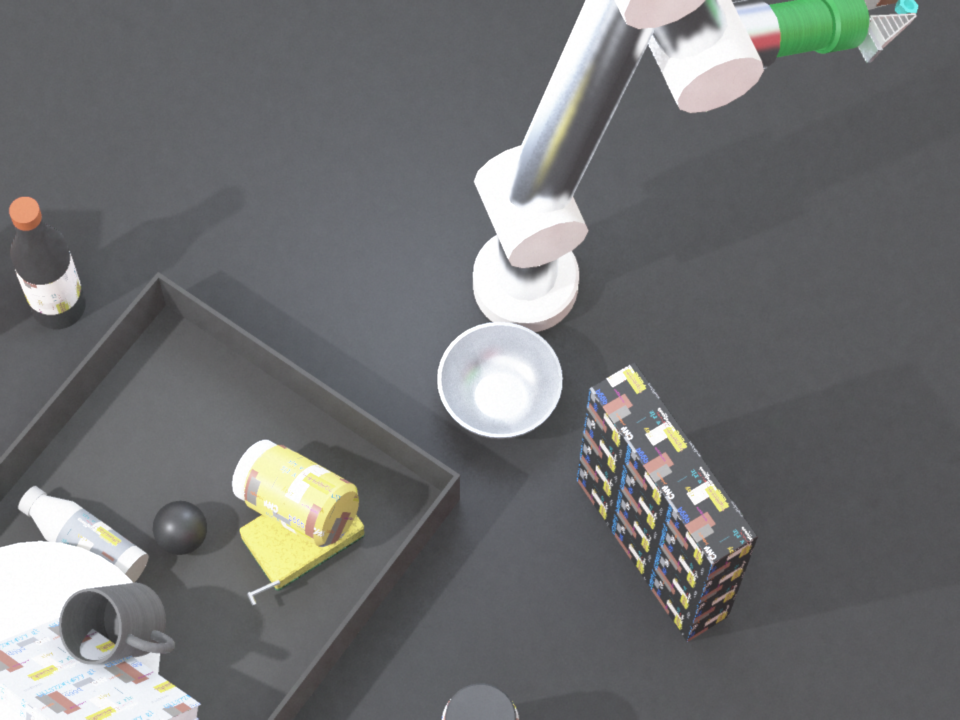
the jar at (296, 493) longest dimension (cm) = 13
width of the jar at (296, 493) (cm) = 7
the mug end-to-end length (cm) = 11
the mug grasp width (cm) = 7
